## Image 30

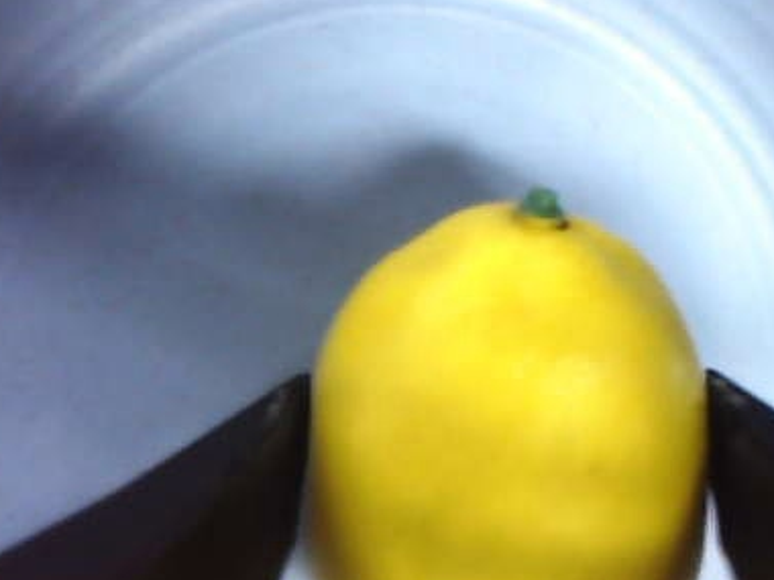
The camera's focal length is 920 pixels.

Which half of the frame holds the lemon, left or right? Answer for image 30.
right
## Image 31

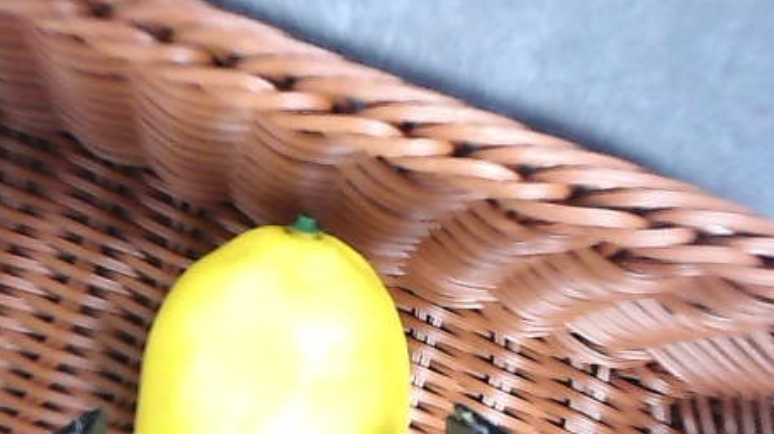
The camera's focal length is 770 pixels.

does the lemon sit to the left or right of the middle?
left
